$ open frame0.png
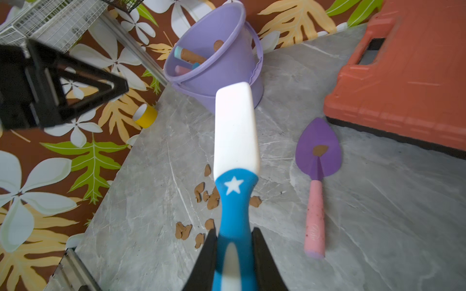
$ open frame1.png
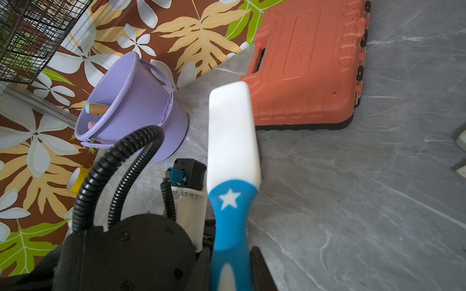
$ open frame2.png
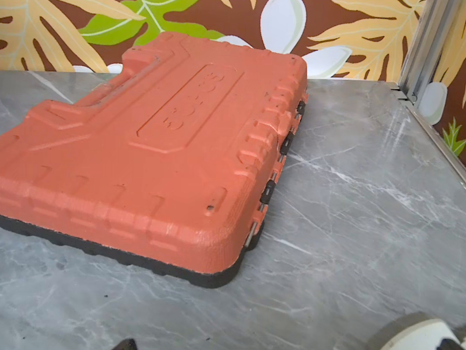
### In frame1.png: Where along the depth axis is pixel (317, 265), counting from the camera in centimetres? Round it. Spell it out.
twenty-two centimetres

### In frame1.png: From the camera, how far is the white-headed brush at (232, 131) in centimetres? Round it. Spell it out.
thirteen centimetres

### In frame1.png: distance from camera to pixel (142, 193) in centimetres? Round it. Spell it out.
forty-seven centimetres

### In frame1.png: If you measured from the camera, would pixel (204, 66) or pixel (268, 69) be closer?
pixel (268, 69)

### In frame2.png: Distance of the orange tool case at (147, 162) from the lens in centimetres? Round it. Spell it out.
twenty-one centimetres

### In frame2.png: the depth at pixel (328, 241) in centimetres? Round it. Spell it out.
twenty-three centimetres

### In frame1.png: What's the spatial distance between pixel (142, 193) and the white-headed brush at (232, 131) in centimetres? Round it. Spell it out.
forty-four centimetres

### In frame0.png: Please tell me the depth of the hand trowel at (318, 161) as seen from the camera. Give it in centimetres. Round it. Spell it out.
twenty-nine centimetres

